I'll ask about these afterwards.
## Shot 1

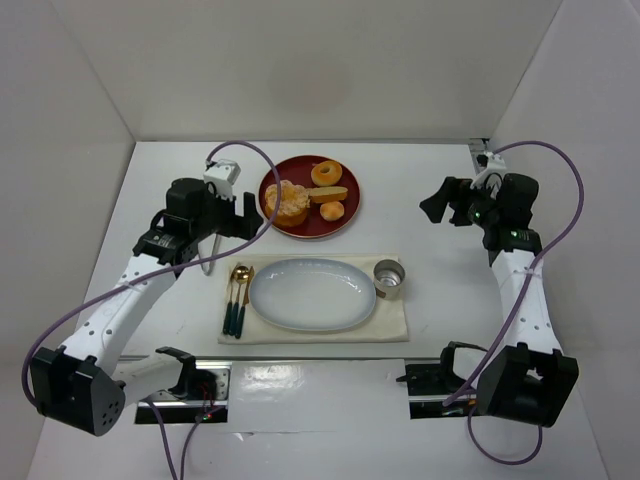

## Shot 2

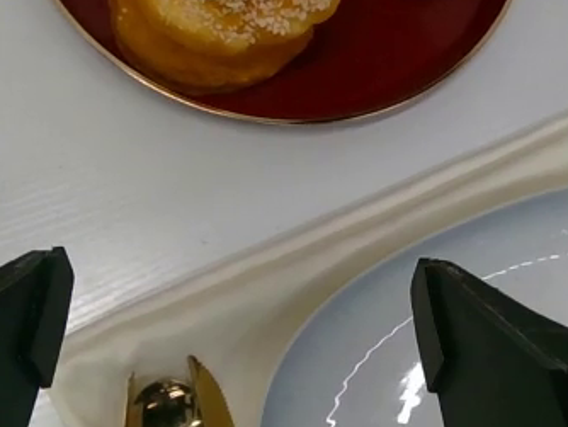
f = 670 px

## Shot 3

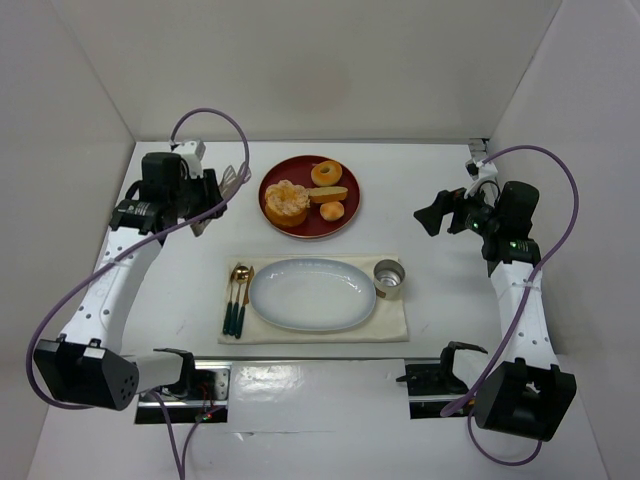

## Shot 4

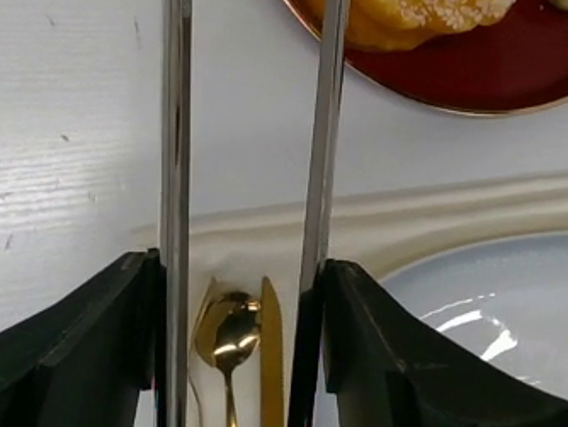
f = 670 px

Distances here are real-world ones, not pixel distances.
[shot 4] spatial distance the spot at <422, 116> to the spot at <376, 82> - 5.0 cm
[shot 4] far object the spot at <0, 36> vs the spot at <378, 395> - the spot at <0, 36>
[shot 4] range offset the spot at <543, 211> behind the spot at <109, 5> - 5.7 cm
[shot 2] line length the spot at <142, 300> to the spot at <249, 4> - 15.7 cm
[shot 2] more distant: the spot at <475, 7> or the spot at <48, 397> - the spot at <475, 7>
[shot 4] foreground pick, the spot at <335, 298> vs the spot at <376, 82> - the spot at <335, 298>
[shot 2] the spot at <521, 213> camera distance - 36.0 cm
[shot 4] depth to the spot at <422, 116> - 40.3 cm
